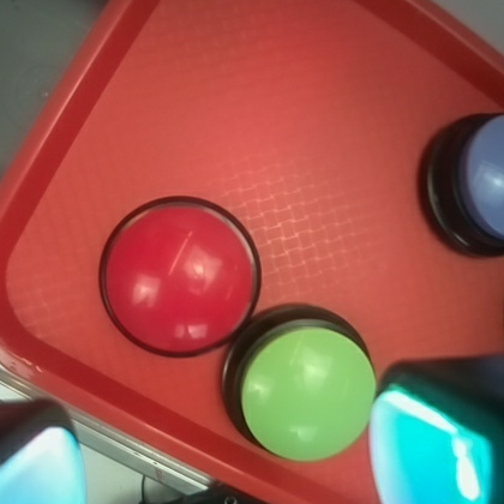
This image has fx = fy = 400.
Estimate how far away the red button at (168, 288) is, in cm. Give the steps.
Physical size ≈ 7.7 cm
Edges: (124, 333), (235, 222)
Apparent size = √((235 − 124)² + (333 − 222)²) = 157 px
Depth = focal length × physical size / apparent size = 400 × 7.7 / 157 = 19.6 cm
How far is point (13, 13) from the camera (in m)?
0.210
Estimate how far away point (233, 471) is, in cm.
21.9
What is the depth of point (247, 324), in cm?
21.8
